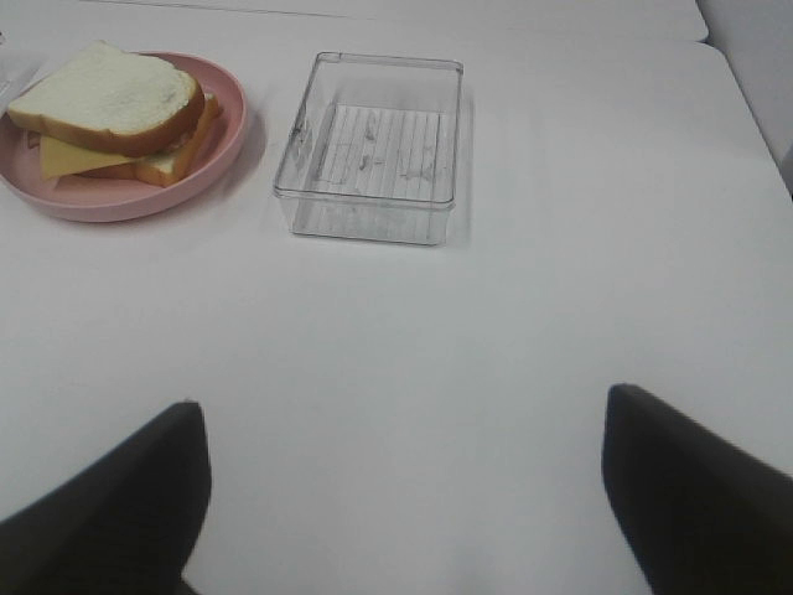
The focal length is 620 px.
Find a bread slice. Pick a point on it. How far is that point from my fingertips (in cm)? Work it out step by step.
Where the fingertips would meet: at (397, 435), depth: about 12.0 cm
Bread slice: at (114, 99), depth: about 49.7 cm
Forward = object depth - fingertip depth = 49.7 - 12.0 = 37.7 cm
Right of the fingertips: about -22.5 cm
Down from the fingertips: about -17.0 cm
Distance = sqrt(forward^2 + right^2 + down^2) = sqrt(37.7^2 + (-22.5)^2 + (-17.0)^2) = 47.1 cm
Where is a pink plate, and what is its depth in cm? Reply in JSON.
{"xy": [70, 197], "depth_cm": 50.0}
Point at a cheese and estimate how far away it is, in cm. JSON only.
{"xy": [62, 158], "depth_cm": 49.5}
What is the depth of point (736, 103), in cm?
60.5
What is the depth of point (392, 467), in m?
0.364
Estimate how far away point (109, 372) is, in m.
0.404
